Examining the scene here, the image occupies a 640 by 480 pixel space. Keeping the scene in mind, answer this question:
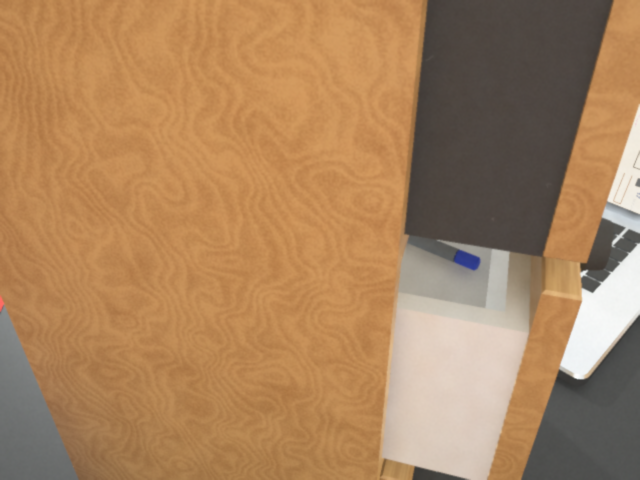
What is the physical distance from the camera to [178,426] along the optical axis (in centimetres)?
26.8

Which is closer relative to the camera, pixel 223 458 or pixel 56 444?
pixel 223 458

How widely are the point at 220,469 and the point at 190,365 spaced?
0.068 metres

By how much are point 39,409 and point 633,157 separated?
55.9cm

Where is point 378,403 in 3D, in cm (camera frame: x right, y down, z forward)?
(2.1, 5.8, 22.1)

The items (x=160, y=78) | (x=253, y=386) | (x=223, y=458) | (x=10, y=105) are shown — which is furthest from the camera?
(x=223, y=458)

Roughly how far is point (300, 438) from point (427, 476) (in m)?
0.188

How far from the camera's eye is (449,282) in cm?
35.3

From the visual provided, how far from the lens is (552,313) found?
19.4 cm

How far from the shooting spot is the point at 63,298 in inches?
9.31

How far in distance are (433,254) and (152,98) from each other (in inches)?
9.34

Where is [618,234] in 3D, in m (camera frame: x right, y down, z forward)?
(0.283, -0.005, 0.588)

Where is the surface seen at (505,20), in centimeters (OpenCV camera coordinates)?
(4.5, -5.3, 14.9)

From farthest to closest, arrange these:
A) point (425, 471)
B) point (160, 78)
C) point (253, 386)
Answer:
point (425, 471) → point (253, 386) → point (160, 78)

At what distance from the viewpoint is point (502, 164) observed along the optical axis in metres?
0.171

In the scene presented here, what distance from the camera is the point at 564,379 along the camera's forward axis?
0.461m

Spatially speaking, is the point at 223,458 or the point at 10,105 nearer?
the point at 10,105

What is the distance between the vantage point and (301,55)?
15.1 centimetres

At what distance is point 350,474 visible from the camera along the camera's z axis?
25.2cm

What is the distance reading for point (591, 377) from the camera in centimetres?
46.7

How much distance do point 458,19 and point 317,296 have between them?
0.092 metres

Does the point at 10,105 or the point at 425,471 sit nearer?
the point at 10,105

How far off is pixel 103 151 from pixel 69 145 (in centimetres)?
1.2
